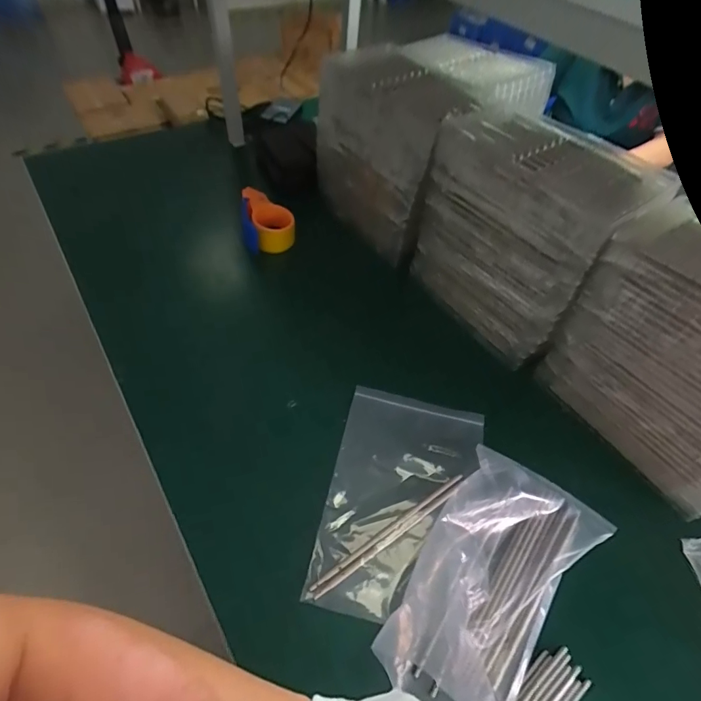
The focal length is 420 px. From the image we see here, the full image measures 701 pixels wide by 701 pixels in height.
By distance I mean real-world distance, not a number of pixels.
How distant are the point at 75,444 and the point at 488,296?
158.3cm

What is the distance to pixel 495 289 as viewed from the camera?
2.036 feet

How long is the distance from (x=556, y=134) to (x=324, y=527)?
600 millimetres

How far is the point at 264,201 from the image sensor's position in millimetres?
768

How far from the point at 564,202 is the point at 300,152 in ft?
2.13

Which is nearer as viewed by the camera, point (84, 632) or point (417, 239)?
point (84, 632)

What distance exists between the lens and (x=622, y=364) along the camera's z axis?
1.772 ft

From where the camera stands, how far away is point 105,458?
59.05 inches

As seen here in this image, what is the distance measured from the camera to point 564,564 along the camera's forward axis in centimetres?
49.1

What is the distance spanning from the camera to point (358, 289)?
100.3 cm

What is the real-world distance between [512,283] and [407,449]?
0.28m

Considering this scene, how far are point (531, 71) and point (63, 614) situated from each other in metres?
0.88

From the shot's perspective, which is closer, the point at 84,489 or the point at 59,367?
the point at 84,489

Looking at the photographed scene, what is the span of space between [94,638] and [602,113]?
4.304 feet

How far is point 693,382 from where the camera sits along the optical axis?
1.535 ft

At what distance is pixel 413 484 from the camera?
56.2 cm

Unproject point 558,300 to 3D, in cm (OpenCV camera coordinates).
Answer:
(27.4, -6.5, 55.4)

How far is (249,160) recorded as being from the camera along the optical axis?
0.94 meters

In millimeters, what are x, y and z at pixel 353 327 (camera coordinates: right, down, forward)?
(8, -60, 1084)

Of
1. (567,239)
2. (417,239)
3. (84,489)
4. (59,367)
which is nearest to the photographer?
(567,239)

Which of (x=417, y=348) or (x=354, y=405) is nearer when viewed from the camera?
(x=354, y=405)

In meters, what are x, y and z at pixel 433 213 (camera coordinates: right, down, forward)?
(0.132, -0.217, 0.667)

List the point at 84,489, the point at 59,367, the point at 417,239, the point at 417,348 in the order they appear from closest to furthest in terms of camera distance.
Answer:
the point at 417,239 < the point at 417,348 < the point at 84,489 < the point at 59,367
